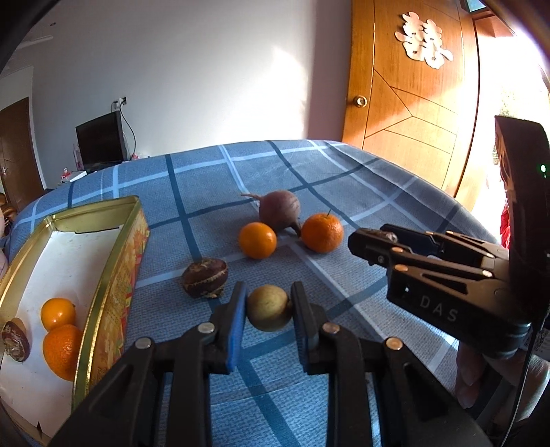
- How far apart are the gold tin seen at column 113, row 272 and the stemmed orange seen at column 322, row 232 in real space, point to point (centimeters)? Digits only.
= 20.2
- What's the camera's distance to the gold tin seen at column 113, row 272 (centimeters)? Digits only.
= 13.6
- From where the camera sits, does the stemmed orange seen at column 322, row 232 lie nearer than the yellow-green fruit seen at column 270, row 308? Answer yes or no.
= no
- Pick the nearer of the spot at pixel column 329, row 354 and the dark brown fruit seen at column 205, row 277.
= spot at pixel column 329, row 354
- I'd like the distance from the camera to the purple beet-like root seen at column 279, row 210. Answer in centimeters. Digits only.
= 23.9
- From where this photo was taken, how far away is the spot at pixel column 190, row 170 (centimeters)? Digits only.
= 32.9
